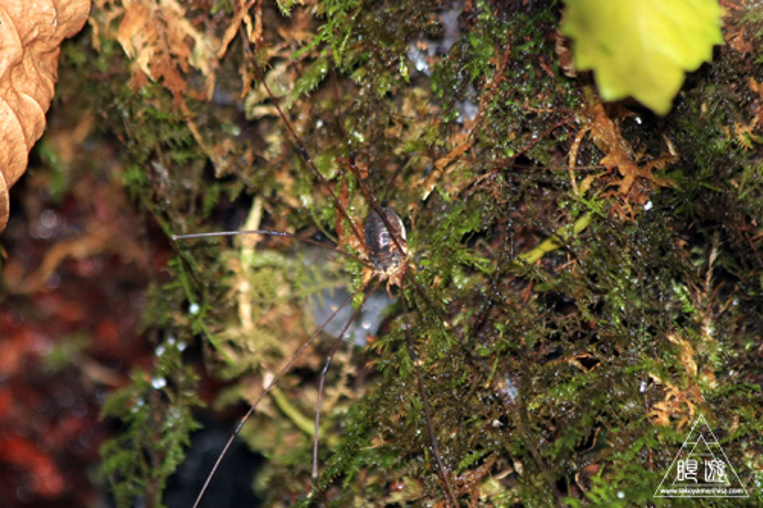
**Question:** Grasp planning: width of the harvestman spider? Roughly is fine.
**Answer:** 4cm

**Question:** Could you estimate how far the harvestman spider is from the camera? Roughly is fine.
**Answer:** 13cm

